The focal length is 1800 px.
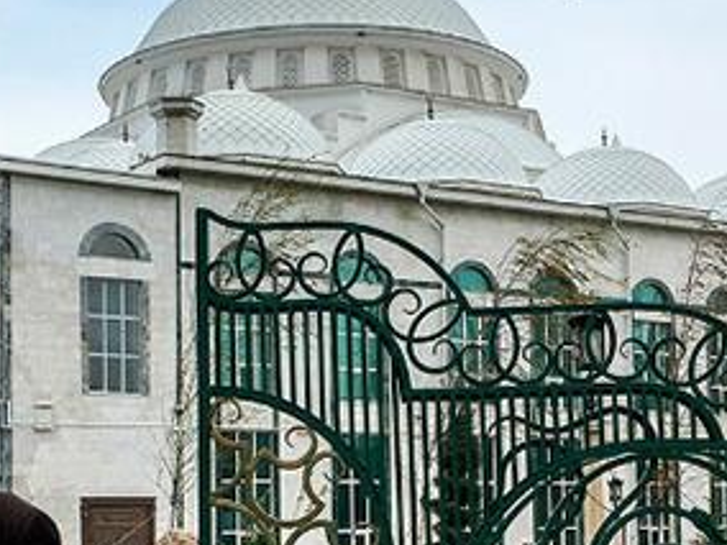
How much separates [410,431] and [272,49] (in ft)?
139

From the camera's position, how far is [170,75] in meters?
47.3

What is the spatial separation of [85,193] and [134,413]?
370 centimetres

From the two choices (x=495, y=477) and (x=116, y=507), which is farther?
(x=116, y=507)

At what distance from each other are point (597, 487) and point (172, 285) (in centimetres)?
1146

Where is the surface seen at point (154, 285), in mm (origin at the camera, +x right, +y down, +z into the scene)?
(-3445, 212, 29580)

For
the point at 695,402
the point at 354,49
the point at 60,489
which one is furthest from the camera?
the point at 354,49

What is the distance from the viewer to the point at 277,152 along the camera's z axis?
3577 centimetres

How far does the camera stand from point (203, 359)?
477 centimetres

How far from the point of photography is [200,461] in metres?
4.94

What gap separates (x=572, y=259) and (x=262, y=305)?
79.8ft

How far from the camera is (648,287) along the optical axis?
32.9 meters

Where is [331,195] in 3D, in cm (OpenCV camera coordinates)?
(-55, -130, 3047)

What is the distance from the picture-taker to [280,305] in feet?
15.6

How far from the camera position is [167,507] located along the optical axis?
96.4 feet

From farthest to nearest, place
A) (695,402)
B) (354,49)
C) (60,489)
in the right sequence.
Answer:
(354,49) > (60,489) > (695,402)

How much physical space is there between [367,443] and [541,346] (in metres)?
0.62

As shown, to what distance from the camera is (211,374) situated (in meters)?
4.75

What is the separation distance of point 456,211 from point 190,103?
16.8 feet

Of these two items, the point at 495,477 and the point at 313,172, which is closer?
the point at 495,477

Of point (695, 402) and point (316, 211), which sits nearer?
point (695, 402)

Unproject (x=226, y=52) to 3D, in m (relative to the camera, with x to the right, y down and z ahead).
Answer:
(-3.57, -5.73, 46.92)

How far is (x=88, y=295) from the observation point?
29.0 metres
